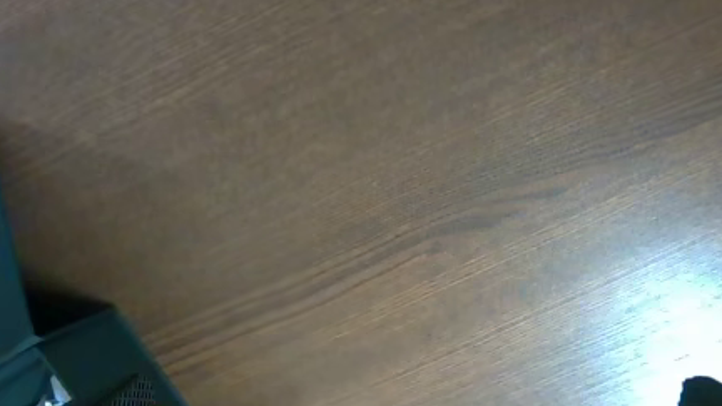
When the spot at pixel (45, 336) and the spot at pixel (321, 314) are compared by distance to the camera, the closer is the spot at pixel (45, 336).
The camera sees the spot at pixel (544, 102) at a depth of 37.3 centimeters.
From the viewpoint of this photo, the spot at pixel (57, 94) is 40.3 centimeters away.
